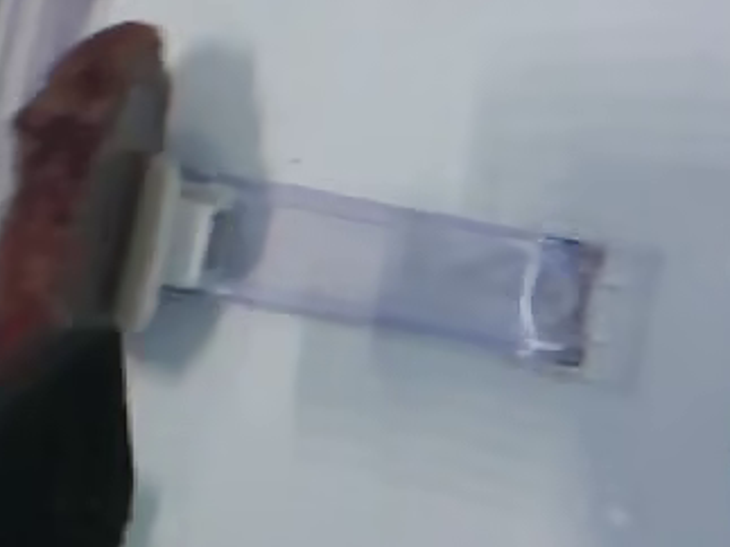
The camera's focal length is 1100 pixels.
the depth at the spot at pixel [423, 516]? about 30.9 cm
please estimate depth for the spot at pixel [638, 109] about 30.1 cm
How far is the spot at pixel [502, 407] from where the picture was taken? about 30.7 cm
